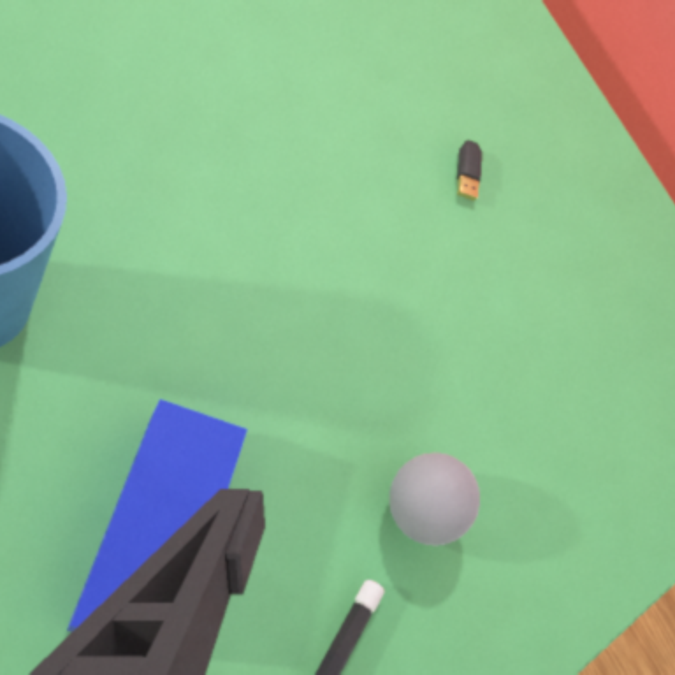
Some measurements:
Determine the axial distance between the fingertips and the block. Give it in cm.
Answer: Roughly 16.9 centimeters.
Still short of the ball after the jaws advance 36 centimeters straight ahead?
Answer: No.
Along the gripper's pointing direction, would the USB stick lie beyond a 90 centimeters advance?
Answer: No.
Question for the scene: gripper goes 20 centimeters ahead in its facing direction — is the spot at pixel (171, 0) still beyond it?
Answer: Yes.
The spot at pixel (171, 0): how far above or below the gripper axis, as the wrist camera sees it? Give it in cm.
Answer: Up: 8.8 centimeters.
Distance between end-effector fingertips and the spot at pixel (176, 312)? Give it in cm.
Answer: Roughly 28.9 centimeters.
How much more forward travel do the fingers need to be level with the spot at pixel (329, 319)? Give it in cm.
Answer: Roughly 28.4 centimeters.
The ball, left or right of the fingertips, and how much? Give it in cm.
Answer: Left: 0.5 centimeters.
